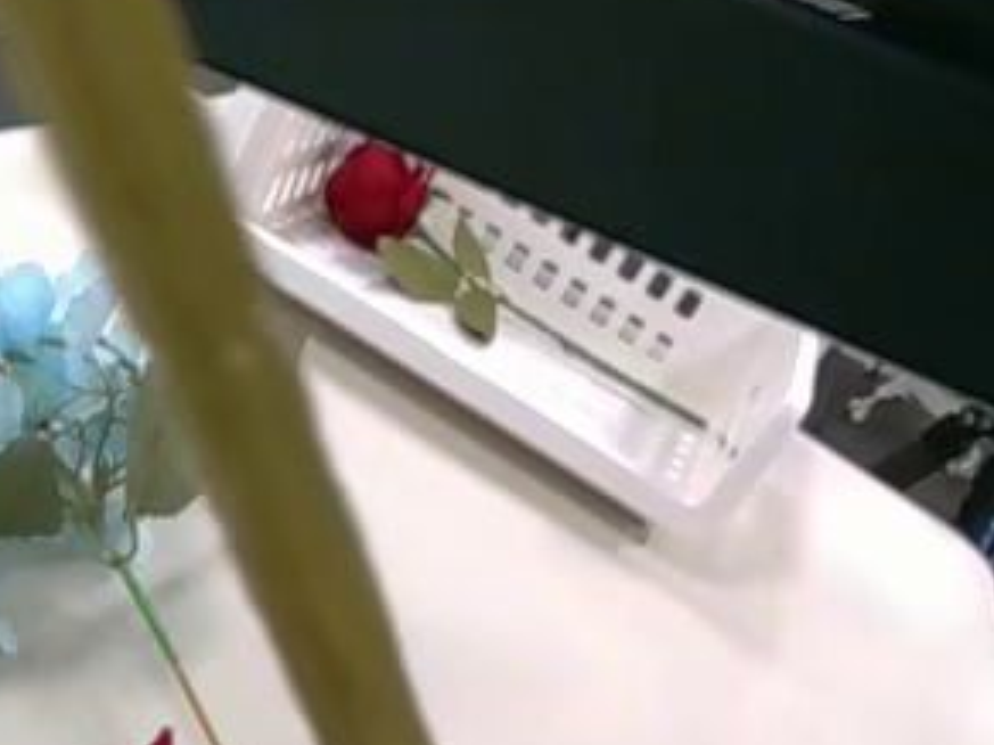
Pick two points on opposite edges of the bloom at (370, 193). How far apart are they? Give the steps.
True span ~ 5.9 cm
Endpoints: (333, 175), (416, 216)
Span in the image = sqrt((416 - 333)**2 + (216 - 175)**2) = 93 px
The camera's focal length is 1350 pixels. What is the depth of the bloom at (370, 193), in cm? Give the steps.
Distance from the camera = focal length * true span / span in the image = 1350 * 5.9 / 93 = 85.6 cm
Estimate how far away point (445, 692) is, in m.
0.568
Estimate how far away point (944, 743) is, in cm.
77.9
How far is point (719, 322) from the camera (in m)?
0.973
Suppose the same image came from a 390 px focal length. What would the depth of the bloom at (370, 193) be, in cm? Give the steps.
Distance from the camera = focal length * true span / span in the image = 390 * 5.9 / 93 = 24.7 cm
